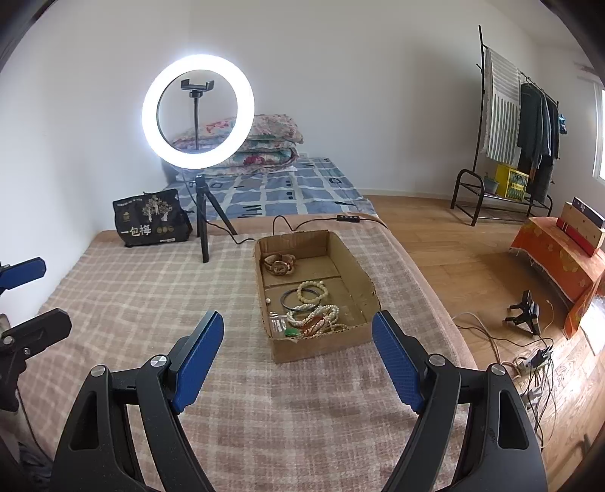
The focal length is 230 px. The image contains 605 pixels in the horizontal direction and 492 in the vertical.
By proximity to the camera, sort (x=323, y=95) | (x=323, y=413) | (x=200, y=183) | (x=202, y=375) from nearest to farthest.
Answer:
(x=202, y=375)
(x=323, y=413)
(x=200, y=183)
(x=323, y=95)

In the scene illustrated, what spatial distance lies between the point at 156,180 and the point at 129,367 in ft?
3.515

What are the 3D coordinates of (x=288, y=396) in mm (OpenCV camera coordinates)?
(-11, 189, 262)

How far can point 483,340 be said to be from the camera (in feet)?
2.029

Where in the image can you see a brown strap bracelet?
[280, 264]

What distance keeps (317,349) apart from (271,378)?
7.7 cm

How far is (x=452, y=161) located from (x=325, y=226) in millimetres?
1789

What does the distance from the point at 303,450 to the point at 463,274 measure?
1.116m

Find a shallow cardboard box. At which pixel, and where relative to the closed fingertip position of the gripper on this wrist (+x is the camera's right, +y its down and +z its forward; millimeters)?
(318, 346), offset (27, 91, 164)

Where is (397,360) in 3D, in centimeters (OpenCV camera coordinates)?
(4.1, 4.4, 8.1)

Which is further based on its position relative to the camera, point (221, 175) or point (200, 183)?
point (221, 175)

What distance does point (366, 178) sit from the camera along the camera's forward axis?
5.693 ft

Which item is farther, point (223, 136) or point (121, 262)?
point (223, 136)

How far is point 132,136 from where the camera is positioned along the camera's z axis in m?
0.750

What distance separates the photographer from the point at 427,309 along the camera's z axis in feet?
1.193

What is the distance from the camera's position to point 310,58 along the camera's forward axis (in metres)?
1.201

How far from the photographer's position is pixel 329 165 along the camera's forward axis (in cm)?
137.9

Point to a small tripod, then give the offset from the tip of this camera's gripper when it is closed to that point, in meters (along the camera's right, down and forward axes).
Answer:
[202, 231], offset (-0.223, -0.083, 0.386)

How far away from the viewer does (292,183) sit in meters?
1.037

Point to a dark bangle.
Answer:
(293,299)

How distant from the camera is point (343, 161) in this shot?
1.658m

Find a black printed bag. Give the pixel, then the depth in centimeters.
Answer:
[151,220], 55.0 centimeters
